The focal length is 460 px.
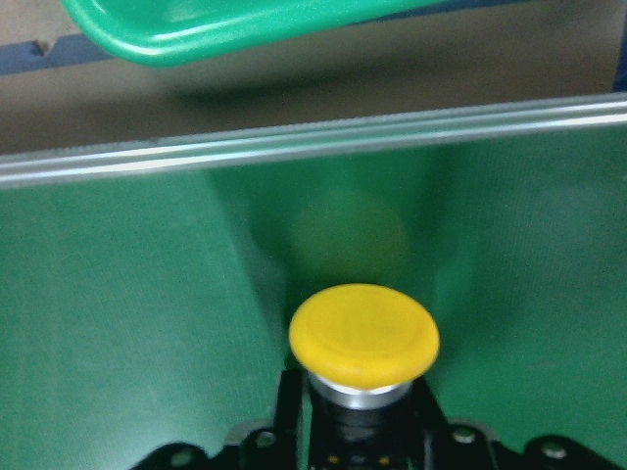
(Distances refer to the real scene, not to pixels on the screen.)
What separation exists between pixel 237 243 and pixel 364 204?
1.44 inches

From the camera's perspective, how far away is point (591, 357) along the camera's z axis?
5.74 inches

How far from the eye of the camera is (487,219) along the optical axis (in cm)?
12.4

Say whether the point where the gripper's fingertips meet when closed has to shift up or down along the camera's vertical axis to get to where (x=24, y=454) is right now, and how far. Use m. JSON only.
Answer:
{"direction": "down", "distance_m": 0.020}

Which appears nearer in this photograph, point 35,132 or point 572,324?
point 572,324

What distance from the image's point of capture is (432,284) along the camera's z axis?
5.28 inches

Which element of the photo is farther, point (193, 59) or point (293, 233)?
point (193, 59)

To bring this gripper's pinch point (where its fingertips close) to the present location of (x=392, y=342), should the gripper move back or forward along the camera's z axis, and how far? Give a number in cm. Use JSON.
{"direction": "back", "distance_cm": 3.5}

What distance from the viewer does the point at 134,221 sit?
0.123m

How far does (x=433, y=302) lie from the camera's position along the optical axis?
13.7 centimetres

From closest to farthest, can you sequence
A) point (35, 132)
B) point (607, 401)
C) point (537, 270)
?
1. point (537, 270)
2. point (607, 401)
3. point (35, 132)

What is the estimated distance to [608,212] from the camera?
0.124m

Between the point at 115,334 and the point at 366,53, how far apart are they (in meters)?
0.130

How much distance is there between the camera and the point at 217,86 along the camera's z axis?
0.174 meters

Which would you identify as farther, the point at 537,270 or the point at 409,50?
the point at 409,50

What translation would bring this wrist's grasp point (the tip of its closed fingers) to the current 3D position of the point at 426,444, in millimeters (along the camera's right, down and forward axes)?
(17, -3, -41)

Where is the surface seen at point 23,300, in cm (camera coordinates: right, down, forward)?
(-8.5, 1.9, 13.2)

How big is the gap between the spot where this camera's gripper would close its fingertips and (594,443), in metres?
0.090

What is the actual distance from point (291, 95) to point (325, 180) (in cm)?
7.1

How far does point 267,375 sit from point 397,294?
5.0cm

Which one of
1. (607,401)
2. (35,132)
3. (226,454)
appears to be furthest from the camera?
(35,132)

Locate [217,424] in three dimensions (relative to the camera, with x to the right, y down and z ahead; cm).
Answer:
(-3.4, 6.5, 15.6)

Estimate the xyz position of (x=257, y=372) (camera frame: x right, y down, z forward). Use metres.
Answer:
(-0.019, 0.044, 0.147)

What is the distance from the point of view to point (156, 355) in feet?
0.468

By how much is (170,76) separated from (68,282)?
86mm

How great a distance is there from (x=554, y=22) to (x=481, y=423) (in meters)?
0.142

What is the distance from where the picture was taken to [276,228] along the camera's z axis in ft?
0.409
